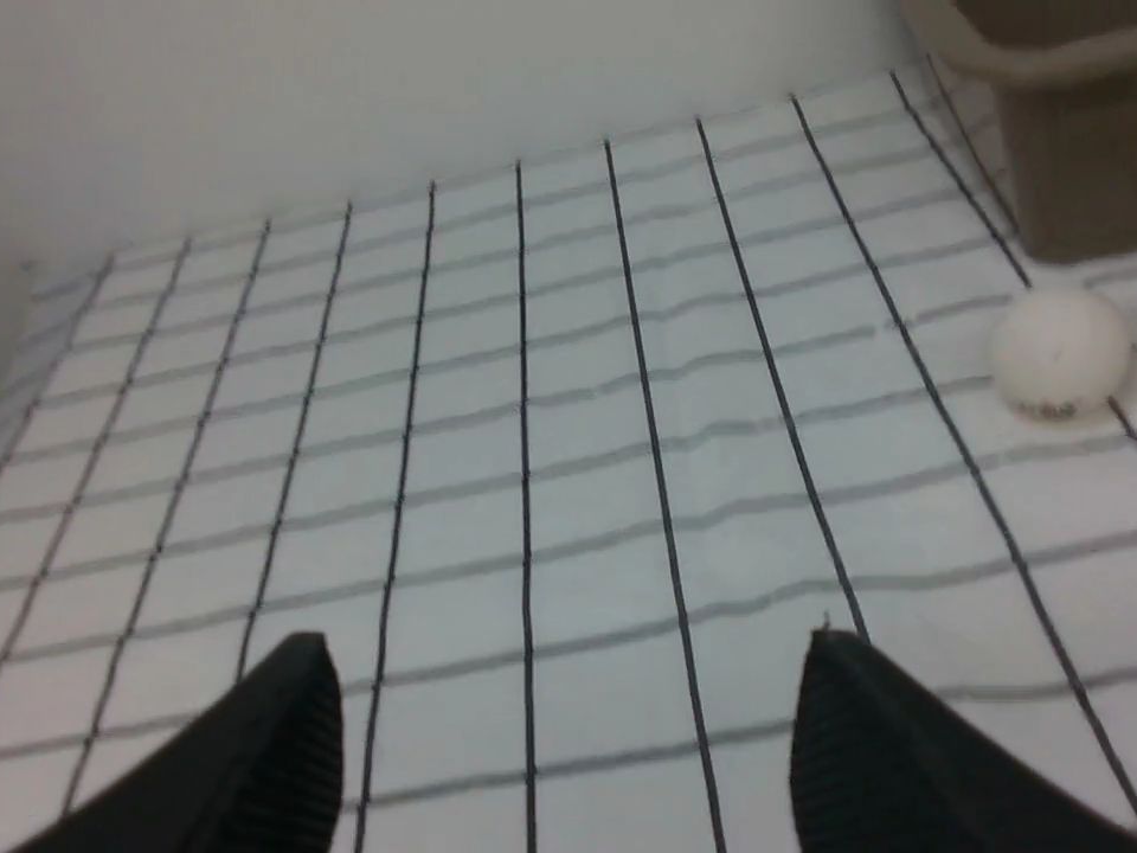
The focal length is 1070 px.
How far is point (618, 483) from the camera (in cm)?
36.6
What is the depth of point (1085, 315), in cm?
32.0
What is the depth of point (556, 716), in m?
0.300
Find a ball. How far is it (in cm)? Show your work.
Pixel: (1058, 335)
Edges: (1060, 288), (1060, 419)
Span in pixels = 419 - 288 = 131 px
Real span ≈ 4.0 cm
Distance from the camera = focal length × real span / span in pixels = 1070 × 4.0 / 131 = 32.7 cm
